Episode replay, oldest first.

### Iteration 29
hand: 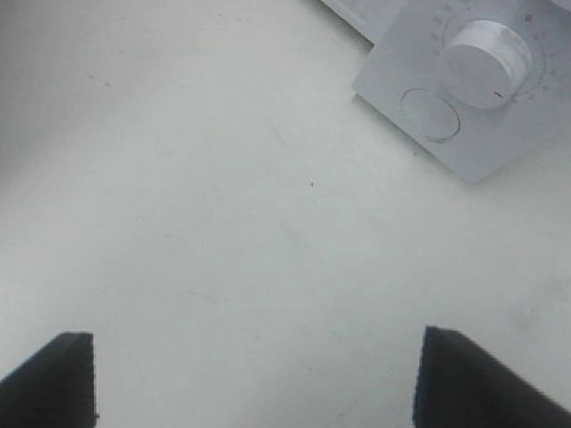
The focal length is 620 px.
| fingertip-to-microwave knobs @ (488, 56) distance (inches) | 8.2 |

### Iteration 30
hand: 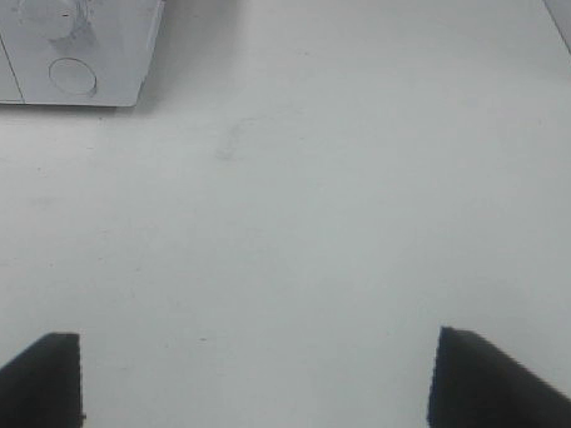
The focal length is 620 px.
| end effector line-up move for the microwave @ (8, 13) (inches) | 6.8 to the left; 1.8 up |

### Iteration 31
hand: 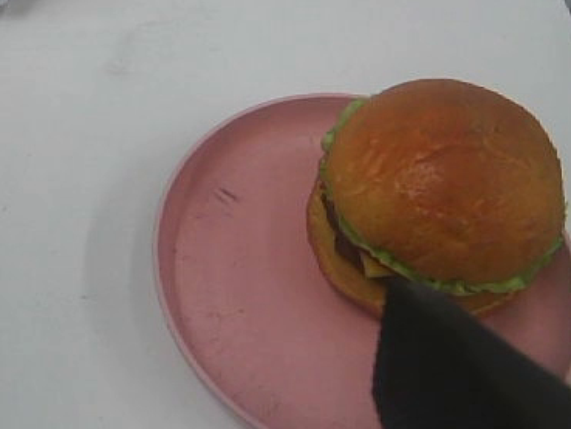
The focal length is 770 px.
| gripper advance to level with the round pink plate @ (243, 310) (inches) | 9.0 |
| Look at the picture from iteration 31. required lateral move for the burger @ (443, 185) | right |
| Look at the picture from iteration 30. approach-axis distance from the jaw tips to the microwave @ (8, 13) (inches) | 14.9 |
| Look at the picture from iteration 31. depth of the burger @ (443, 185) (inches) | 12.5 |
